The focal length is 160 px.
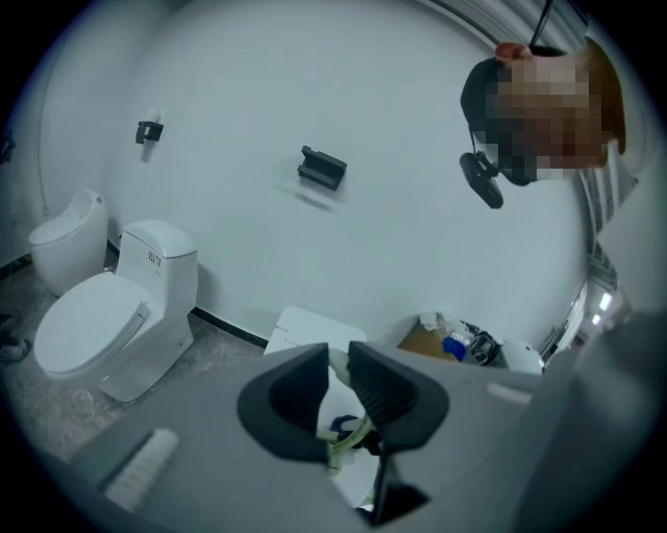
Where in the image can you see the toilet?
(104, 322)

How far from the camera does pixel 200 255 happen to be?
702 mm

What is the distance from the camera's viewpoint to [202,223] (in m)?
0.643

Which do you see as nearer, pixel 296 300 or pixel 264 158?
pixel 264 158

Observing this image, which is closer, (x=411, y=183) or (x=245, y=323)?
(x=411, y=183)

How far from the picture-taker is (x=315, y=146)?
54.2 centimetres

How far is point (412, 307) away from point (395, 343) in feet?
0.926

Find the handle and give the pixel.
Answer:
[339,441]

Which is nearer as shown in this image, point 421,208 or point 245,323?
point 421,208

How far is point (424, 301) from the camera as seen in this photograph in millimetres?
788

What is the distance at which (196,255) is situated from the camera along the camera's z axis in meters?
0.528

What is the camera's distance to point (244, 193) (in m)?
0.605

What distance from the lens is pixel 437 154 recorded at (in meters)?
0.534

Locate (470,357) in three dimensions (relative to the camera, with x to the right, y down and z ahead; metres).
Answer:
(0.582, 0.406, 0.507)

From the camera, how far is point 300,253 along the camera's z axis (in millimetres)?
704

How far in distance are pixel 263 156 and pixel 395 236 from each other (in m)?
0.679

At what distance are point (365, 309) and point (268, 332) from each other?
60.6cm

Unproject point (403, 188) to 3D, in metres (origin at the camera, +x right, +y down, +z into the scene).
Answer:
(0.278, -0.327, 0.597)

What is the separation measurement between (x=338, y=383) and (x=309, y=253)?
53.1 centimetres
